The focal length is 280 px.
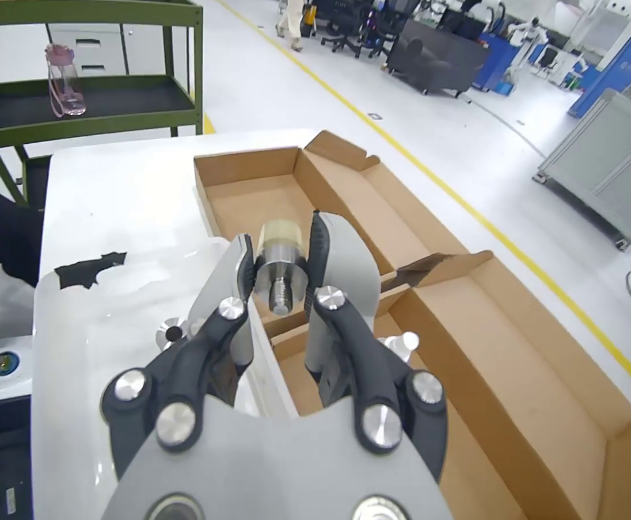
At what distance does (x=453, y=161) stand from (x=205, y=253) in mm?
2317

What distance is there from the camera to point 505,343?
1.378 feet

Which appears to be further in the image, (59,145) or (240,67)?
(240,67)

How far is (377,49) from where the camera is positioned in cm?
371.7

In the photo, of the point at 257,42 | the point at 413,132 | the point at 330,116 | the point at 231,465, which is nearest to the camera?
the point at 231,465

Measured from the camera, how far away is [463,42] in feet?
8.748

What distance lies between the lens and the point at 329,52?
11.005 feet

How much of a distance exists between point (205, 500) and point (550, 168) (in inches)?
113.68

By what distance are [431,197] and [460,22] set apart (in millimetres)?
2446

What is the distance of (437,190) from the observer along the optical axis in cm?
183.1

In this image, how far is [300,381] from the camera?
1.143ft

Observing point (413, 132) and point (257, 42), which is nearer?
point (413, 132)

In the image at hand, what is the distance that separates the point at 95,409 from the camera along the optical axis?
27.7 cm

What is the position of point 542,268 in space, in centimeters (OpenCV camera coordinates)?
(128.3, 5.2, 161.2)

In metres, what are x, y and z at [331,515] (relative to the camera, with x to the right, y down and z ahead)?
(0.003, 0.044, 0.049)

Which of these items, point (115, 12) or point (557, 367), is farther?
point (115, 12)

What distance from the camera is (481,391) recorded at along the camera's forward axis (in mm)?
341

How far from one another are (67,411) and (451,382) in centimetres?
44.5

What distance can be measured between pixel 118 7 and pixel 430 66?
10.785ft

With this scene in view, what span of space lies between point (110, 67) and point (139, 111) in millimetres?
1001

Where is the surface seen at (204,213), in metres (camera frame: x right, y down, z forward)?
(-0.198, -0.082, 0.465)

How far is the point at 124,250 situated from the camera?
0.387m

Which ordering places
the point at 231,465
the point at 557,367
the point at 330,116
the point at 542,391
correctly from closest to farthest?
1. the point at 231,465
2. the point at 542,391
3. the point at 557,367
4. the point at 330,116
